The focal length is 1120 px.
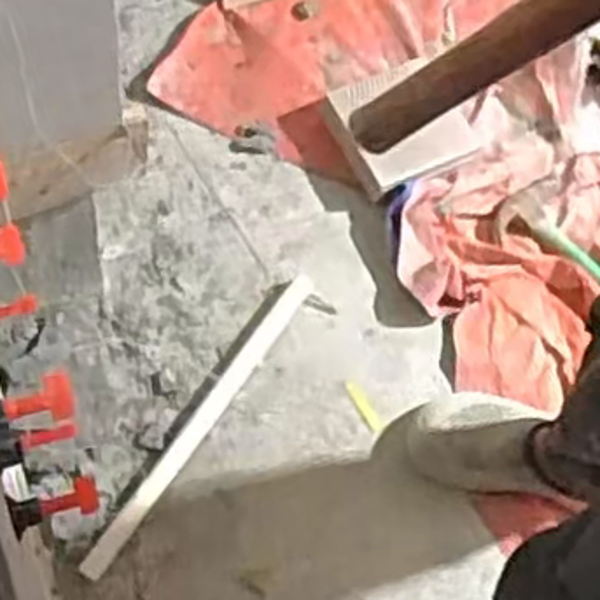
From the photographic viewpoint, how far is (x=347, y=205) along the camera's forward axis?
1.485 metres

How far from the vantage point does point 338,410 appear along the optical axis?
1361 mm

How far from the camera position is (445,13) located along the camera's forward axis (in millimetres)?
1640

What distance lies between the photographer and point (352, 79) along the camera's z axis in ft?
5.091

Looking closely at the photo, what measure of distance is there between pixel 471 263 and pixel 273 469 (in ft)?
1.192

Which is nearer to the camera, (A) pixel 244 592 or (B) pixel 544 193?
(A) pixel 244 592

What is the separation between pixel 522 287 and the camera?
1.441 meters

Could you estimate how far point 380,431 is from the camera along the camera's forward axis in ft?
4.443

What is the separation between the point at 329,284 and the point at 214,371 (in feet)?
0.627

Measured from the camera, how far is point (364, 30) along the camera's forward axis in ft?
5.230

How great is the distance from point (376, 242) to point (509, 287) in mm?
175

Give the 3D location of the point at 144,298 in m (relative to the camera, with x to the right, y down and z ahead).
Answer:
(-0.199, -0.002, 1.412)

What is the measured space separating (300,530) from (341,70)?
63.5 cm

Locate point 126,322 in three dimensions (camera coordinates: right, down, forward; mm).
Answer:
(-219, 29, 1395)

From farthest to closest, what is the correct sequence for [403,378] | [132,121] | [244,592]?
[403,378] > [244,592] > [132,121]

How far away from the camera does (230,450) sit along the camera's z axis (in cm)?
133.8

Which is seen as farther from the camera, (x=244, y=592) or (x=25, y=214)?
(x=244, y=592)

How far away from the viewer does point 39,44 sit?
34.77 inches

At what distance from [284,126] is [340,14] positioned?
20.4cm

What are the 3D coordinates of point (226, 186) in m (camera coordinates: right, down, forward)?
(-0.098, -0.150, 1.484)

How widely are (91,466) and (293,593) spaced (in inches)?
10.94

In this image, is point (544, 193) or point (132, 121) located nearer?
point (132, 121)

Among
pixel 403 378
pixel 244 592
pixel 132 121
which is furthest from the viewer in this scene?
pixel 403 378
